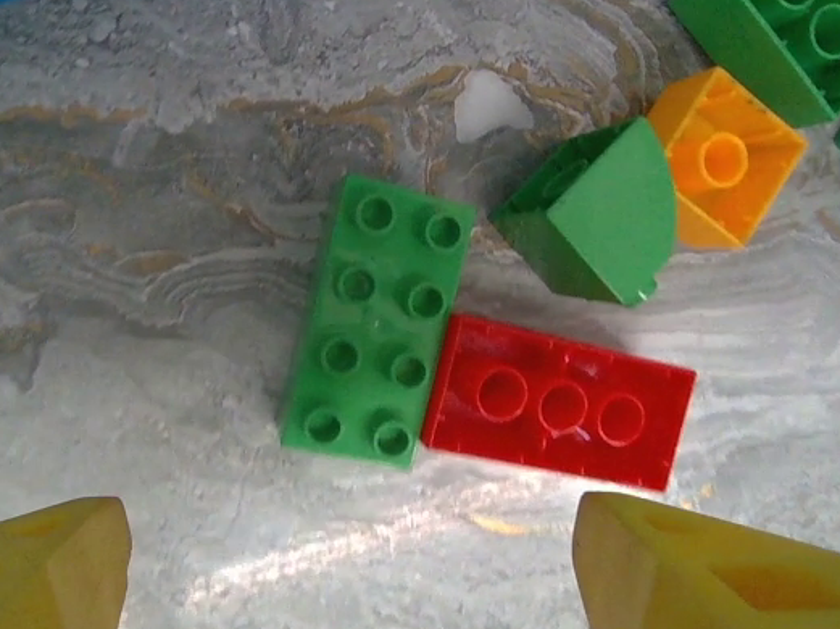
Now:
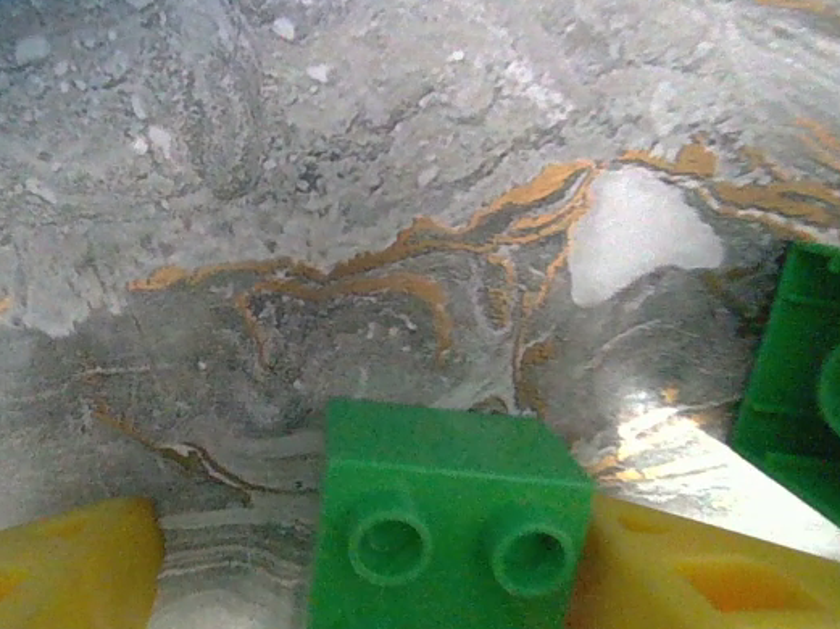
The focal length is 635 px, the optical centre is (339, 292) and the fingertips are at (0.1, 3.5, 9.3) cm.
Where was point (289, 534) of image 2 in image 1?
[295, 266]
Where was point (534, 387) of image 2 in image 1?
[436, 187]
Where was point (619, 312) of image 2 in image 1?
[481, 148]
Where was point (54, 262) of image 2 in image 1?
[177, 89]
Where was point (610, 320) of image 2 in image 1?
[476, 152]
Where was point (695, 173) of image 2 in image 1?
[518, 77]
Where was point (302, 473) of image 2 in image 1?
[306, 228]
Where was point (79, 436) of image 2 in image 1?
[177, 194]
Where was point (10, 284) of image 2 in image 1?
[150, 99]
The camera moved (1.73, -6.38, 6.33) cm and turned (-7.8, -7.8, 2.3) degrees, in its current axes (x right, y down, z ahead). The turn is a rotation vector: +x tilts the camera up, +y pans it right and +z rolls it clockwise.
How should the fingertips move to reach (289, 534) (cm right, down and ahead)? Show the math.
In image 1: (295, 266)
Lens distortion: small
With the camera's turn undone = (295, 266) rotated by (7.8, 7.8, -2.3) degrees = (379, 178)
Shift in y = 178 − 534 = -356 px
Pixels from centre = 178 − 292 = -114 px
Depth = (focal length × move down − pixels from centre × move ahead) ÷ shift = (635 × (-6.38) − (-114) × 6.33) ÷ (-356) = (-4051.3 − (-721.62)) ÷ (-356) = -3329.68 ÷ (-356) = 9.4 cm
Right of the camera = (x − centre x) × depth ÷ focal length = (289 − 339) × 9.4 ÷ 635 = -0.7 cm
Down from the camera = (y − centre y) × depth ÷ focal length = (534 − 292) × 9.4 ÷ 635 = 3.6 cm
From the fingertips = (right, down, depth) − fingertips = (-0.7, 3.6, 9.4) − (0.1, 3.5, 9.3) = (-0.8, 0.1, 0.1) cm
Between the fingers? yes
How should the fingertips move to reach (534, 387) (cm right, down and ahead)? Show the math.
In image 1: (436, 187)
Lens distortion: small
With the camera's turn undone = (436, 187) rotated by (7.8, 7.8, -2.3) degrees = (525, 85)
Shift in y = 85 − 387 = -302 px
Pixels from centre = 85 − 292 = -207 px
Depth = (focal length × move down − pixels from centre × move ahead) ÷ shift = (635 × (-6.38) − (-207) × 6.33) ÷ (-302) = (-4051.3 − (-1310.31)) ÷ (-302) = -2740.99 ÷ (-302) = 9.1 cm
Right of the camera = (x − centre x) × depth ÷ focal length = (534 − 339) × 9.1 ÷ 635 = 2.8 cm
Down from the camera = (y − centre y) × depth ÷ focal length = (387 − 292) × 9.1 ÷ 635 = 1.4 cm
From the fingertips = (right, down, depth) − fingertips = (2.8, 1.4, 9.1) − (0.1, 3.5, 9.3) = (2.7, -2.1, -0.2) cm
Between the fingers? no
